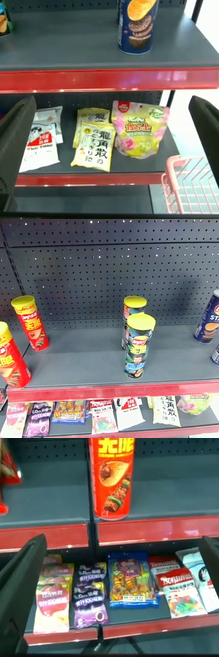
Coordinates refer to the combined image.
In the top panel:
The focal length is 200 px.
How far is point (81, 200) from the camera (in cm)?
98.1
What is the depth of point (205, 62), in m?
0.367
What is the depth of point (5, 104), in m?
0.836
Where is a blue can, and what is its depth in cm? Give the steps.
Position in the image: (136, 24)
Edges: (119, 27), (153, 27)
Size in the image = 153 − 119 = 34 px
Physical size ≈ 6.1 cm
Distance = focal length × physical size / size in the image = 200 × 6.1 / 34 = 35.9 cm
